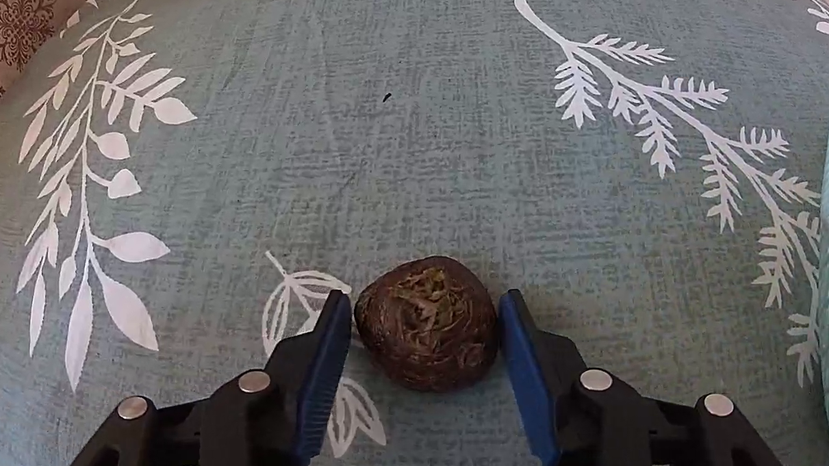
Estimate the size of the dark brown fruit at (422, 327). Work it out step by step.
Physical size ≈ 3.7 cm
Opposite edges: (364, 342), (494, 310)
Size in the image = √((494 - 364)² + (342 - 310)²) = 134 px
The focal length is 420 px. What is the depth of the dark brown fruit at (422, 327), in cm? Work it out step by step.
Depth = focal length · physical size / size in the image = 420 · 3.7 / 134 = 11.6 cm
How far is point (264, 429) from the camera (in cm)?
6.9
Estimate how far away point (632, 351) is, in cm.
11.1
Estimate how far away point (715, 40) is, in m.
0.19
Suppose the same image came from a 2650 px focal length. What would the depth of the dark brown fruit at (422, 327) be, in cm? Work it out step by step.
Depth = focal length · physical size / size in the image = 2650 · 3.7 / 134 = 73.2 cm
